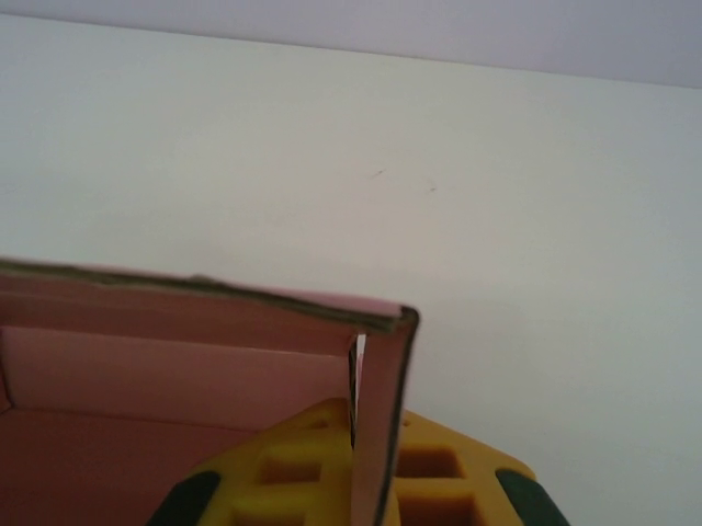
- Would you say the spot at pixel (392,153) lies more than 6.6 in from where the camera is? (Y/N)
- Y
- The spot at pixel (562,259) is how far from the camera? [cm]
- ~25.6 cm
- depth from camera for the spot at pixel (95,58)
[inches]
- ~16.3 in
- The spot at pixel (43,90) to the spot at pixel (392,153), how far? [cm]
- ~30.6 cm
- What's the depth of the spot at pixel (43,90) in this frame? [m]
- ~0.365 m
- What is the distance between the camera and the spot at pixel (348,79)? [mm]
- ~414 mm
